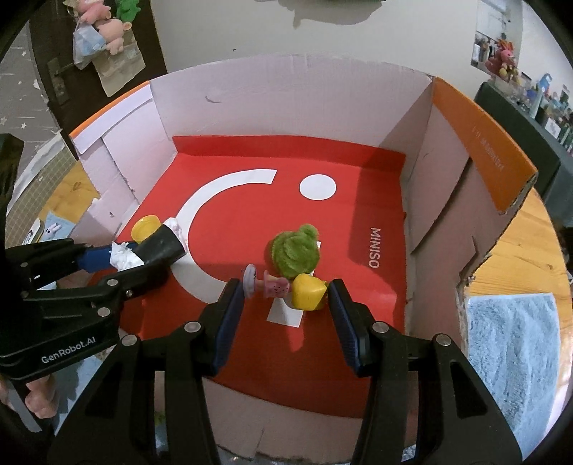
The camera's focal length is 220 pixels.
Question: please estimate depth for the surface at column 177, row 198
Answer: approx. 7.9 inches

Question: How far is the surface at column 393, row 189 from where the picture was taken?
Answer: approx. 7.1 inches

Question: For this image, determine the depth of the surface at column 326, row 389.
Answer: approx. 3.7 inches

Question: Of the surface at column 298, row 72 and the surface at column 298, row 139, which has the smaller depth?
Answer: the surface at column 298, row 72

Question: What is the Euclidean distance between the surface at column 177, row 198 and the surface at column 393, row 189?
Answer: approx. 8.1 inches

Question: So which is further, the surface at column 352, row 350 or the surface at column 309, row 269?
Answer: the surface at column 309, row 269

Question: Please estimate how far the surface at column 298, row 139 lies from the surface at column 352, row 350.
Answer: approx. 7.1 inches

